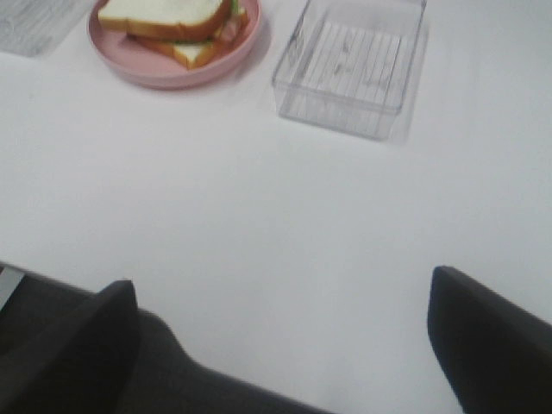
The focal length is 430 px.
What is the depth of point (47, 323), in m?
0.346
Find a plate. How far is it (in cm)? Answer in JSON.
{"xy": [142, 66], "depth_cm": 50.6}
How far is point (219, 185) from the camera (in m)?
0.420
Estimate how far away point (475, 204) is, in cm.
40.9
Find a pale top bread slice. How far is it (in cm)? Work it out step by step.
Pixel: (191, 21)
Endpoints: (99, 20), (224, 20)
Span in pixels = 224 - 99 = 125 px
True span ≈ 13.9 cm
Depth = focal length × true span / span in pixels = 430 × 13.9 / 125 = 47.8 cm
